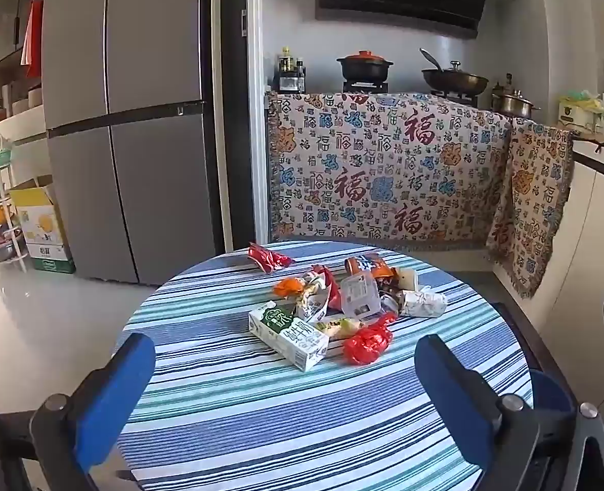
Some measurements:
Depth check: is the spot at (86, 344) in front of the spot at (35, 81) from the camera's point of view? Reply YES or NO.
YES.
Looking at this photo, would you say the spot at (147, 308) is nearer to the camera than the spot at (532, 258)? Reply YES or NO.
YES.
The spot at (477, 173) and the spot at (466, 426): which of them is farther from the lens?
The spot at (477, 173).
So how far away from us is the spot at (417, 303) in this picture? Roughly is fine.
20 in.
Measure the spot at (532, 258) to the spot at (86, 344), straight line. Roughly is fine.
71 in.
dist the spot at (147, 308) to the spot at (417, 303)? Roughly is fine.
19 in.
